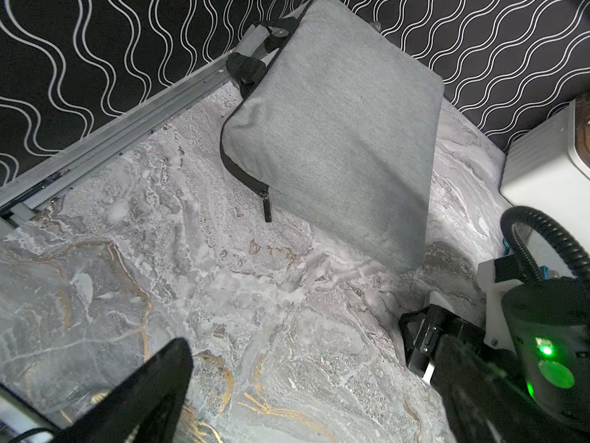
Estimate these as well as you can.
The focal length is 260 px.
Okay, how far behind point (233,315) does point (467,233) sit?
~0.140 m
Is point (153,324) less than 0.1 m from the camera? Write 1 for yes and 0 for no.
0
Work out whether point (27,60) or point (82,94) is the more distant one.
point (82,94)
